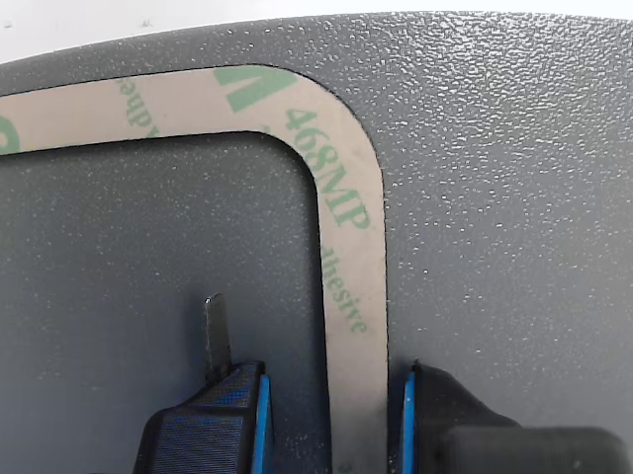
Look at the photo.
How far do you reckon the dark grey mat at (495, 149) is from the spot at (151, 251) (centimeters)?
around 6.4 centimetres
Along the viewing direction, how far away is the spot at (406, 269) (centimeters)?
around 12.2 centimetres
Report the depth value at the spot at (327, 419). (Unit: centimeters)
around 13.1 centimetres
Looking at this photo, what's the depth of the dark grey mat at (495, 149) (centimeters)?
around 11.5 centimetres
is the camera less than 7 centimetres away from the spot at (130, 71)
no
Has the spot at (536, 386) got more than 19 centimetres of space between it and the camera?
no
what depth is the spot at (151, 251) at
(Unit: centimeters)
around 12.1 centimetres
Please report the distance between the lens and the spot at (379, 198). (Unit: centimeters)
around 11.4 centimetres
